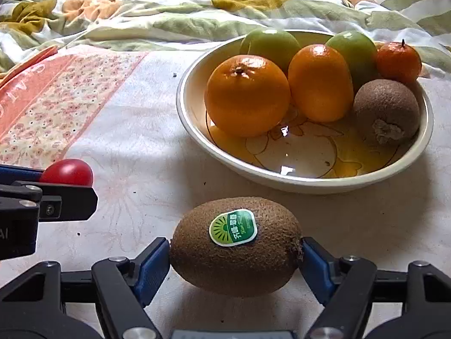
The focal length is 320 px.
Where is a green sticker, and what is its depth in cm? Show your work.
Position in the image: (232, 228)
Opposite edges: (209, 233), (255, 223)
Span in the image = sqrt((255 - 209)^2 + (233 - 223)^2) = 47 px
Physical span ≈ 1.9 cm
Distance = focal length * physical span / span in the image = 320 * 1.9 / 47 = 12.9 cm
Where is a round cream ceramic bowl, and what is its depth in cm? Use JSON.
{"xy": [192, 83], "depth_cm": 25.2}
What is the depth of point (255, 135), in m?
0.224
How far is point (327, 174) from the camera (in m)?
0.210
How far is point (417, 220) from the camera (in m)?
0.186
